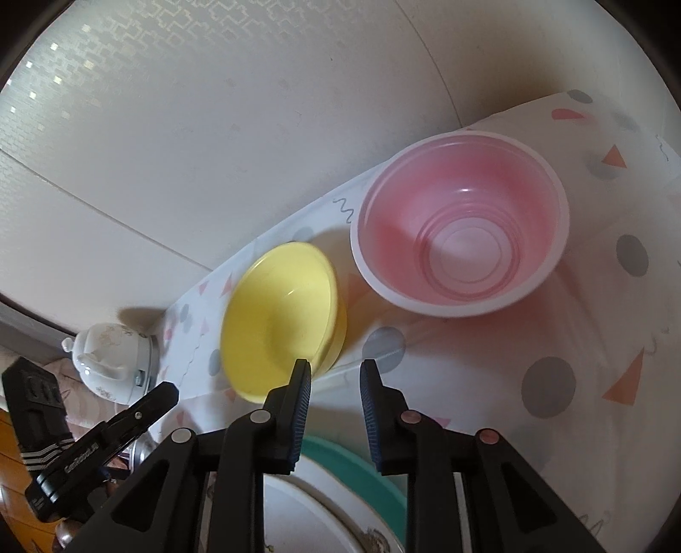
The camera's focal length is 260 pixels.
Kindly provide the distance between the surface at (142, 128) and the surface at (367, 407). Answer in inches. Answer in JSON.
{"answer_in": 11.6}
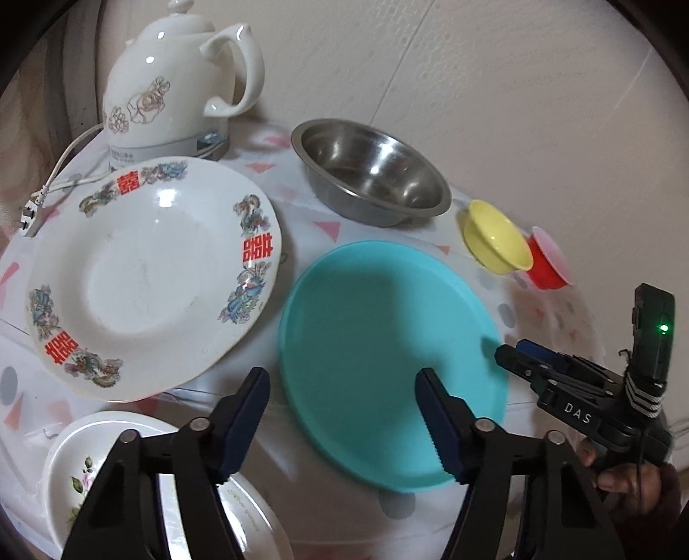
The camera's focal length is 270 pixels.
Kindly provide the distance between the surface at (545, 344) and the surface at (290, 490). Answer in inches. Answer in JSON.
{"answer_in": 13.4}
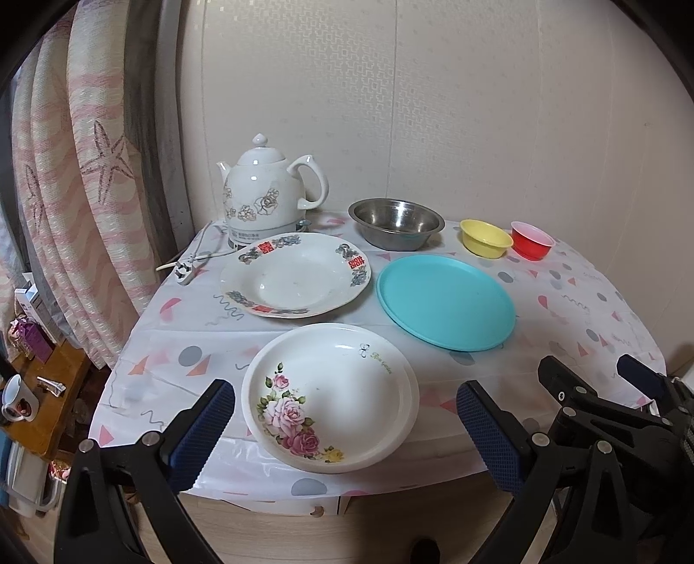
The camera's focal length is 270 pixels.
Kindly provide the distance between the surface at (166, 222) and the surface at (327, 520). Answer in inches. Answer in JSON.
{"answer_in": 37.2}
